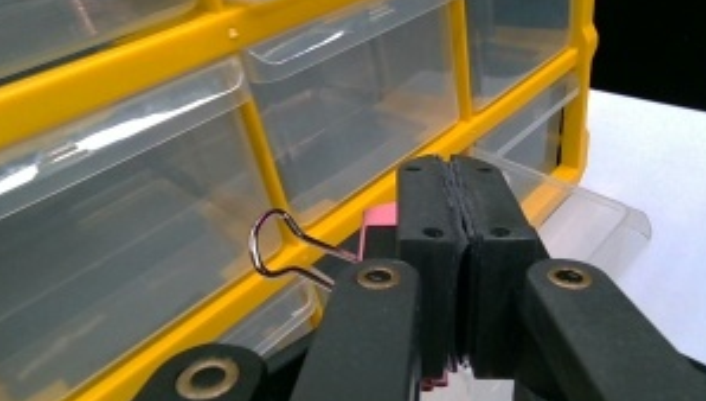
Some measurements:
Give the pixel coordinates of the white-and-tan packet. This image doesn't seem to have a white-and-tan packet in it.
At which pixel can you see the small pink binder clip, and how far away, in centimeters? column 382, row 219, 11.7 cm
